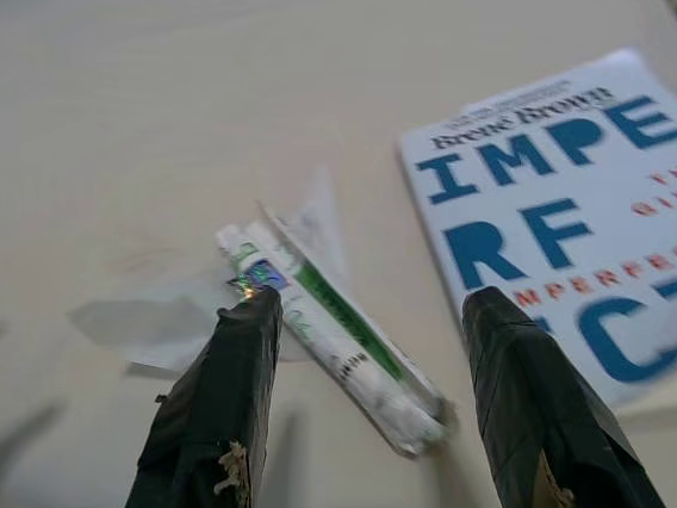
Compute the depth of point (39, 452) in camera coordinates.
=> 17.8 centimetres.
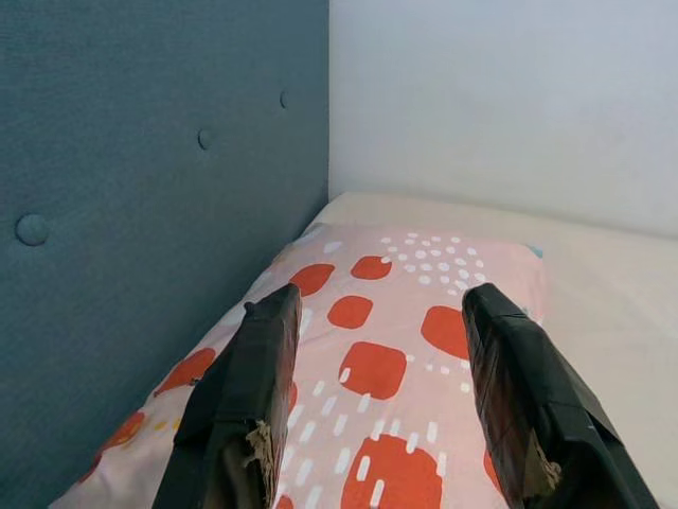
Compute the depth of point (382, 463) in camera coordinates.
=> 28.3 centimetres.
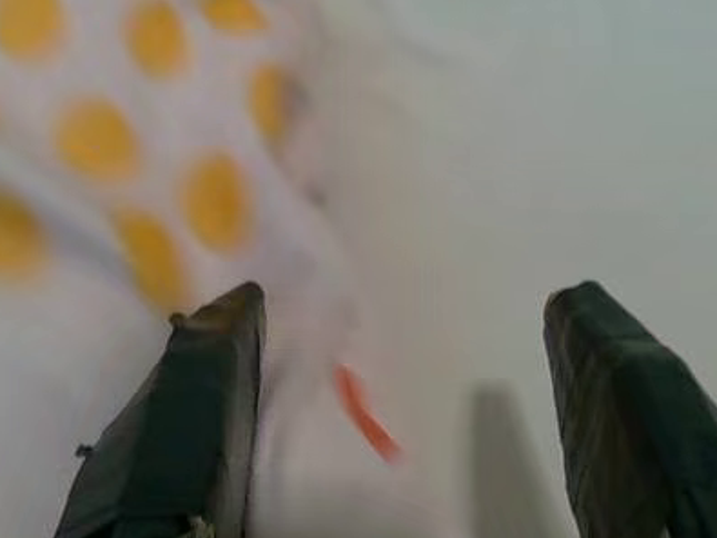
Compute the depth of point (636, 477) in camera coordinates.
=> 7.8 centimetres.
